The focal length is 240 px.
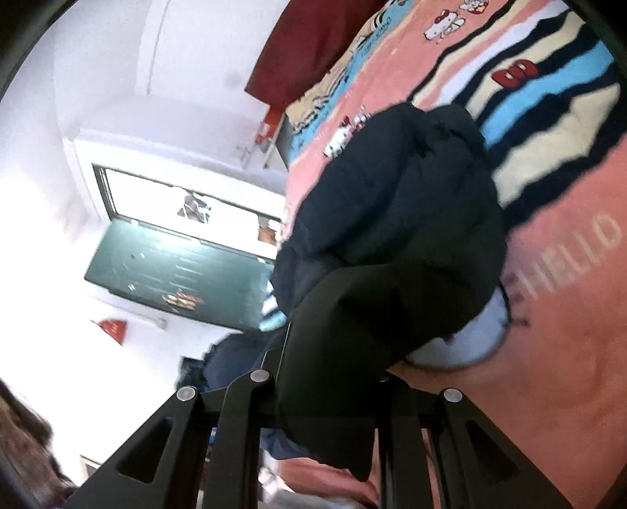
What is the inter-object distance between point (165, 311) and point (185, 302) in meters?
0.213

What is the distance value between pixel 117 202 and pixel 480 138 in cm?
272.9

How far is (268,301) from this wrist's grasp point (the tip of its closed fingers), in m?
0.800

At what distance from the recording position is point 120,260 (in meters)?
1.674

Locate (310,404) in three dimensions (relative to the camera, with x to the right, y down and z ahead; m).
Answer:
(-0.002, 0.043, 0.068)

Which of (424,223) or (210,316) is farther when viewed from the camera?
(210,316)

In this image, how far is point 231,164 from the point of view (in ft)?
4.880

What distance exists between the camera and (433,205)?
0.733 feet

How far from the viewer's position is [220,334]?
6.741 ft

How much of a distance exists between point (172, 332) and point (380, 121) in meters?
2.223

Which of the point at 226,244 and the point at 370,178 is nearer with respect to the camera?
the point at 370,178

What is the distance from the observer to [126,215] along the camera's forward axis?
6.093ft

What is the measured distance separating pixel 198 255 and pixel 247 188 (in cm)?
96.5

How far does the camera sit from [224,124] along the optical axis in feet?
5.206

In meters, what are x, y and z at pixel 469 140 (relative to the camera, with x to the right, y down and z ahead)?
(0.162, -0.137, 0.198)

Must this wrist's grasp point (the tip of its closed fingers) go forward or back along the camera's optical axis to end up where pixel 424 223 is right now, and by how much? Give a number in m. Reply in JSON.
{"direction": "forward", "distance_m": 0.103}

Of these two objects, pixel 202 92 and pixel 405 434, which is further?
pixel 202 92

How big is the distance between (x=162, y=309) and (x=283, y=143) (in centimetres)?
170.5

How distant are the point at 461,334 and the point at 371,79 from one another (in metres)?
0.847

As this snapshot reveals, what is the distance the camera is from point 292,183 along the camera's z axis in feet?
3.810

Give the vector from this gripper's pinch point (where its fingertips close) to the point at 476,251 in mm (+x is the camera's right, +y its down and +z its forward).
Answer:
(122, -49, 31)

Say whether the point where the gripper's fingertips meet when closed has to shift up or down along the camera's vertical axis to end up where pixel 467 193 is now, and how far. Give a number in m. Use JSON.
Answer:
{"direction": "up", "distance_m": 0.107}

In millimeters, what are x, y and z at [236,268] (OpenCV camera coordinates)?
(-805, 5, 2280)

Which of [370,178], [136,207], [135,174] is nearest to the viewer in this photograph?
[370,178]

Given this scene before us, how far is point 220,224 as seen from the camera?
2535mm

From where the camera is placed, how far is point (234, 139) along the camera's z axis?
62.11 inches

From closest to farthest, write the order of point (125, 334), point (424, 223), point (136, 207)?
1. point (424, 223)
2. point (125, 334)
3. point (136, 207)
